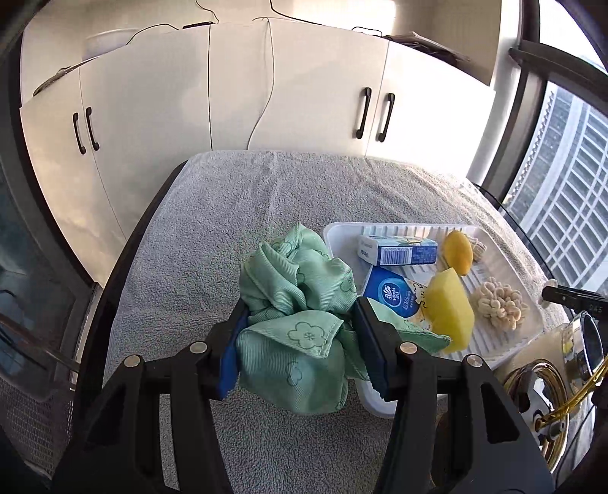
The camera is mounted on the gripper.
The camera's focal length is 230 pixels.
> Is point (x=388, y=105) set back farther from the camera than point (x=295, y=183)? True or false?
True
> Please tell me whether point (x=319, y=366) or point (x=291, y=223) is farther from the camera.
Point (x=291, y=223)
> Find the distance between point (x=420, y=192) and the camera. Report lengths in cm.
Around 39.5 cm
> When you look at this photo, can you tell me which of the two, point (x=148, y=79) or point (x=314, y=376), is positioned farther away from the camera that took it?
Point (x=148, y=79)
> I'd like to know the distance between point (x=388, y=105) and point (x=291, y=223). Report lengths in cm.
Around 40.7 cm
